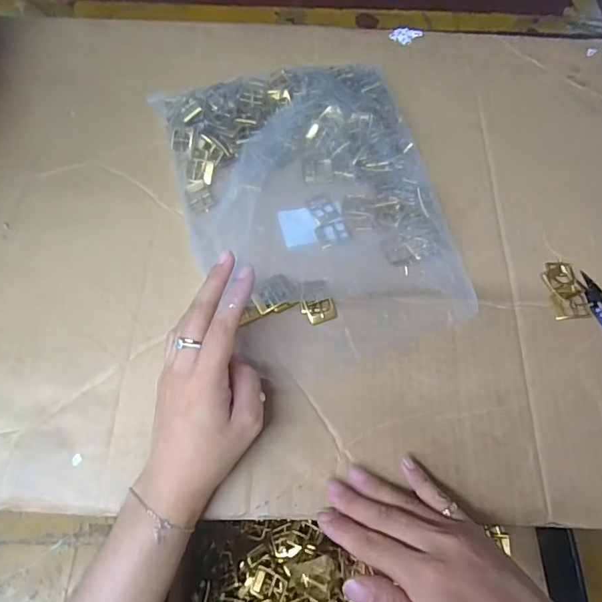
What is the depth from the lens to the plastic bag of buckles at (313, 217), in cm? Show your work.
Edges: (245, 76), (348, 362)
Physical span across the line of sight ≈ 27.9 cm
Apparent span = √((348 − 245)² + (362 − 76)²) = 304 px
Focal length ≈ 470 px
Distance from the camera = focal length × physical span ÷ apparent span = 470 × 27.9 ÷ 304 = 43.1 cm
